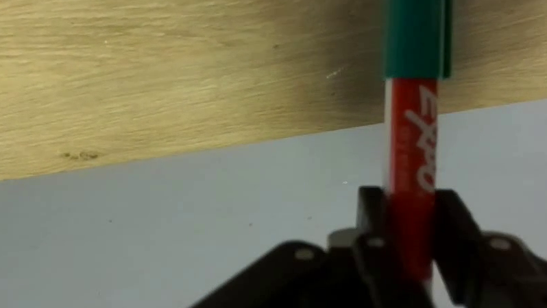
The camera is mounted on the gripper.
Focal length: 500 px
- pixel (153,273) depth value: 29 inches
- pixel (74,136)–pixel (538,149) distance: 24 inches
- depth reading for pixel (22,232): 32 inches
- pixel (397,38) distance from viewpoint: 6 inches
